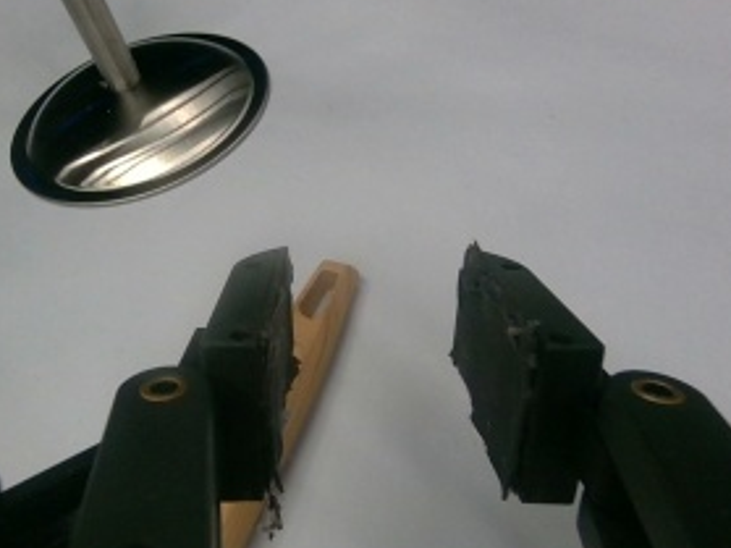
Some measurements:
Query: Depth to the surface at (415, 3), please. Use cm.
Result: 33.8 cm
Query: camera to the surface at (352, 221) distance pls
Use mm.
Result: 240 mm
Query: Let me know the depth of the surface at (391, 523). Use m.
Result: 0.167 m
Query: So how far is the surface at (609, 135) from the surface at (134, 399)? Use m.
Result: 0.241 m
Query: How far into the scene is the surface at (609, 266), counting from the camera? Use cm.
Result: 21.4 cm
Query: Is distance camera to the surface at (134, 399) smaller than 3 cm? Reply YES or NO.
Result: NO
